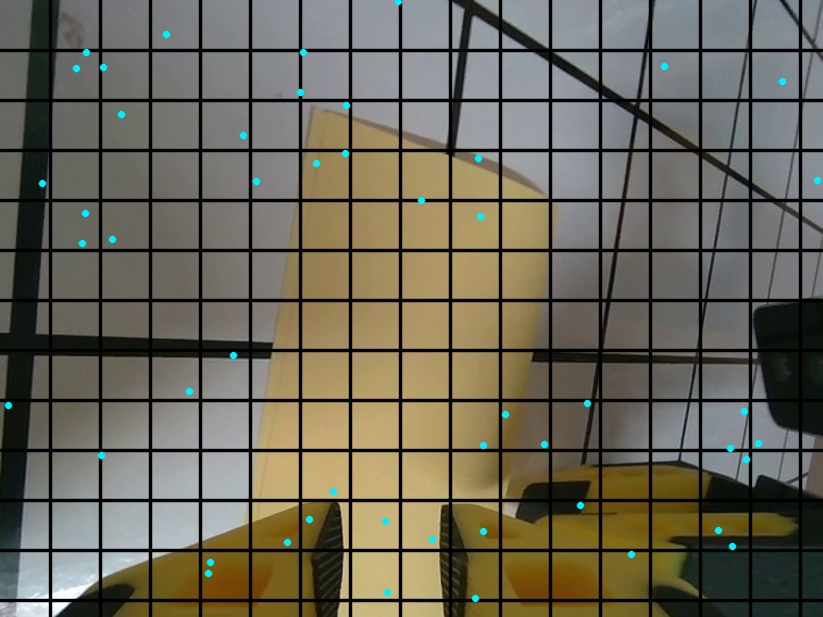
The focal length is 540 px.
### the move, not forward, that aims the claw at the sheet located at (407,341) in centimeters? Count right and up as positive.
+0.5, +0.1

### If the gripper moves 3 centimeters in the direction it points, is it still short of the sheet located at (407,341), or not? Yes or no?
Yes

